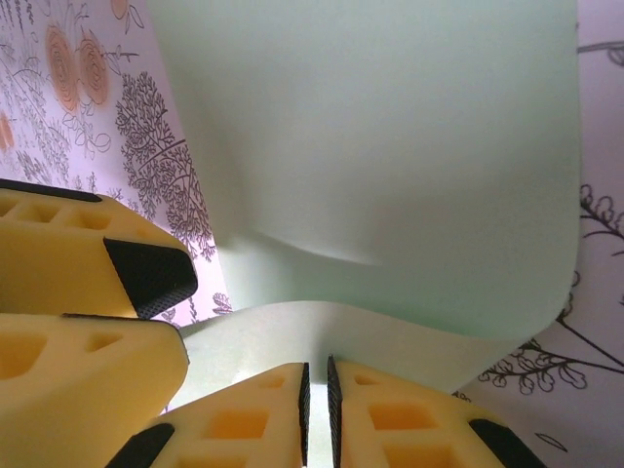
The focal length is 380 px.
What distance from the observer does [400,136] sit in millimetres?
73

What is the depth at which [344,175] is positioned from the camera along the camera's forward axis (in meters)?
0.084

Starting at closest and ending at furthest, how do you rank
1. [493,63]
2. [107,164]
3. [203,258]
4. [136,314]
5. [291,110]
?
1. [493,63]
2. [291,110]
3. [136,314]
4. [203,258]
5. [107,164]

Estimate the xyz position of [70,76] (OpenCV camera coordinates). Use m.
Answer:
(-0.118, -0.076, 0.182)

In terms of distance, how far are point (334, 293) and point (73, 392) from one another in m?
0.057

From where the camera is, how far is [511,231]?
6.4 centimetres

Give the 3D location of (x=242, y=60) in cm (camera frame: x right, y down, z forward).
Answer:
(-1.9, -4.4, 9.7)

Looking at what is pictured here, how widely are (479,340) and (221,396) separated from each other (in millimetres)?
50

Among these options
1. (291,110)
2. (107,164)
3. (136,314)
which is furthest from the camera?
(107,164)

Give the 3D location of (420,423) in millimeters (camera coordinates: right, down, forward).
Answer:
(19, 35, 69)

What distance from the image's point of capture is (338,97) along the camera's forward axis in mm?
80

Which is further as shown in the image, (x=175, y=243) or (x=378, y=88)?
(x=175, y=243)

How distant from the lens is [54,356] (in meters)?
0.064

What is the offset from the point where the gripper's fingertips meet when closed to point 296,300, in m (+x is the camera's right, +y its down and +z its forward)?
(-0.006, -0.017, 0.014)

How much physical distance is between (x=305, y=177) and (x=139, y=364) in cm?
5.3

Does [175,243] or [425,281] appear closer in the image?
[425,281]

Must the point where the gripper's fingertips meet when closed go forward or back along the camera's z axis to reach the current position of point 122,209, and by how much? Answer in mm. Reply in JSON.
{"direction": "forward", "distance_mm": 20}

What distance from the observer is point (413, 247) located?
0.077m

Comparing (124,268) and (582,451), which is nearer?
(582,451)

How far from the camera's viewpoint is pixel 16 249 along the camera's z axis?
9.4cm

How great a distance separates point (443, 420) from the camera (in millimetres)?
63

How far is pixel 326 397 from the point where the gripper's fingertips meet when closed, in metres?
0.013

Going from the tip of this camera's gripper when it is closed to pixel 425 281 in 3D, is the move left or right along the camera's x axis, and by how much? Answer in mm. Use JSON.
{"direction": "right", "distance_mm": 21}

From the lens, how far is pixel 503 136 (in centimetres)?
6.0

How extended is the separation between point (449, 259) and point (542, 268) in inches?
0.62

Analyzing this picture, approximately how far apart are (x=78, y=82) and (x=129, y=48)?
6.1 centimetres

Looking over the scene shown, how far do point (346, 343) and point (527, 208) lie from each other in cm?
5.2
